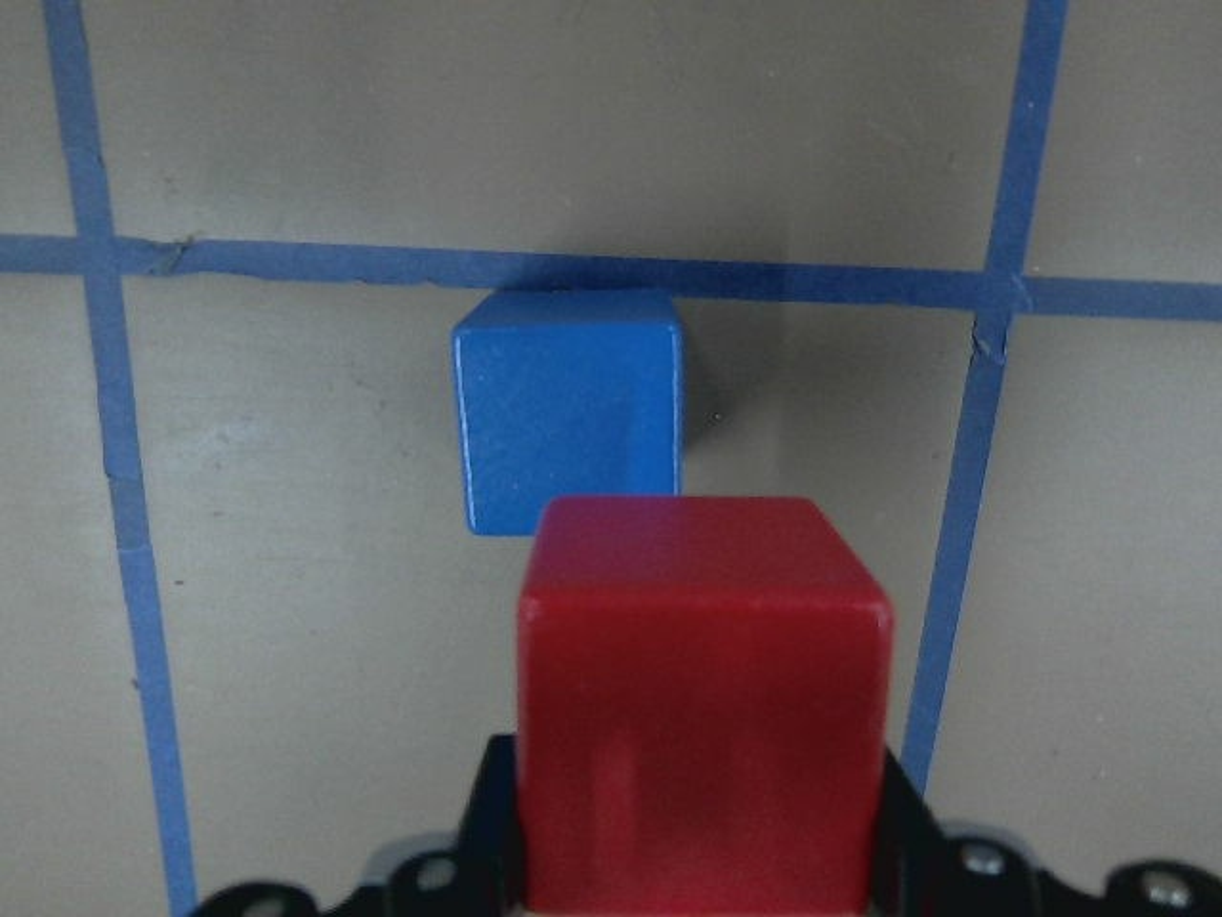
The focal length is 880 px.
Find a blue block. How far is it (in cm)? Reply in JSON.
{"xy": [566, 377], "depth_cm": 19.1}
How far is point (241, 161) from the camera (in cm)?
22.5
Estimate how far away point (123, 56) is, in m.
0.217
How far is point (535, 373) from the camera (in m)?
0.191
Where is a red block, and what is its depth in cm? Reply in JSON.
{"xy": [707, 635], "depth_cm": 11.4}
